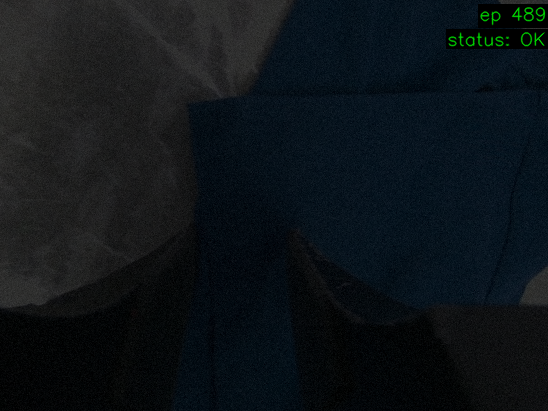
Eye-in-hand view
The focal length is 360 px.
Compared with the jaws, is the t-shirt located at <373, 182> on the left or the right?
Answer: Right.
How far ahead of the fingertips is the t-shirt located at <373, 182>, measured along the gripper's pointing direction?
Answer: 3.1 cm.
